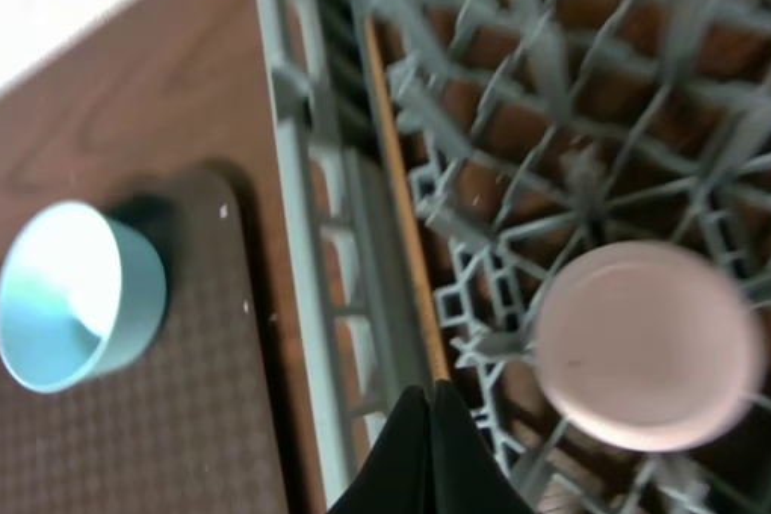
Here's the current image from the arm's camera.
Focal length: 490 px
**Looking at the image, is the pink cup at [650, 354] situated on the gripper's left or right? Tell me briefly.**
Right, as far as I can tell.

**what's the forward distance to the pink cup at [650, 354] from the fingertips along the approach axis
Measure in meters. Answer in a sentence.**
That'd be 0.038 m.

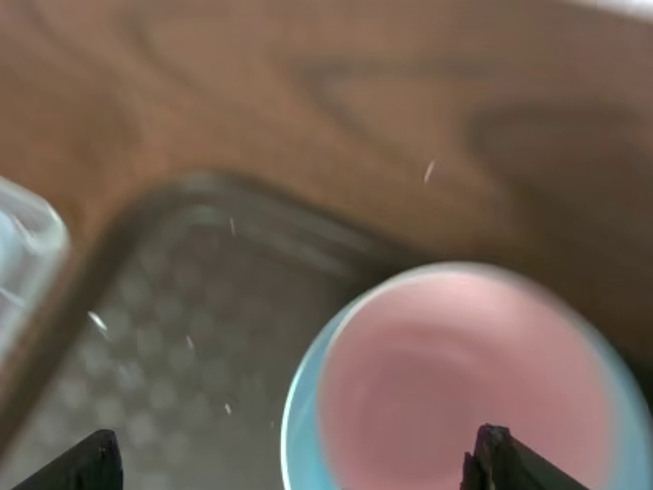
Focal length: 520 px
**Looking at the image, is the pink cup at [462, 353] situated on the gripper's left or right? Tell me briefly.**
Right, as far as I can tell.

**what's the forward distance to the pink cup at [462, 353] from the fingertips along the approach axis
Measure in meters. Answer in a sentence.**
That'd be 0.093 m.

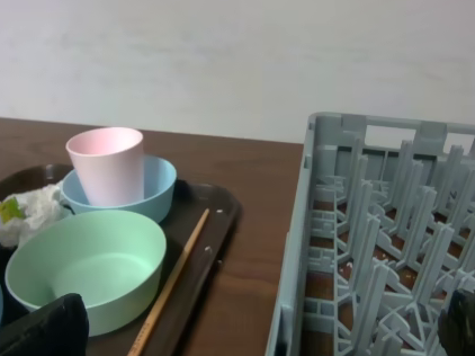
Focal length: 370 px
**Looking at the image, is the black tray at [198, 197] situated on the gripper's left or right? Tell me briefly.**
Left, as far as I can tell.

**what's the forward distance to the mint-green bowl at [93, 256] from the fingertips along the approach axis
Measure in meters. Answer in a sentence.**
That'd be 0.211 m.

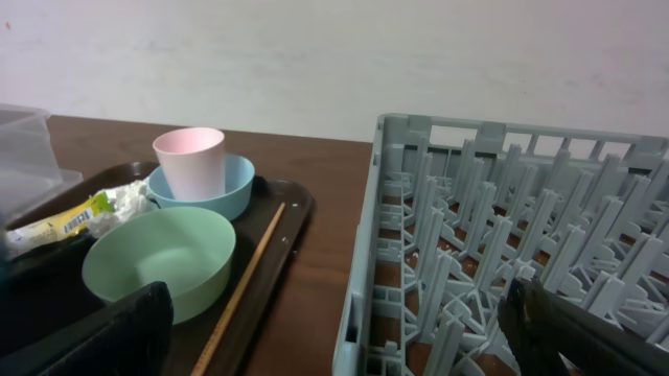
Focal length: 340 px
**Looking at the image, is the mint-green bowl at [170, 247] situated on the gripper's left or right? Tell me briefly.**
Left, as far as I can tell.

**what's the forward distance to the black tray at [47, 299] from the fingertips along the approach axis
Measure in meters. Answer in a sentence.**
That'd be 0.151 m.

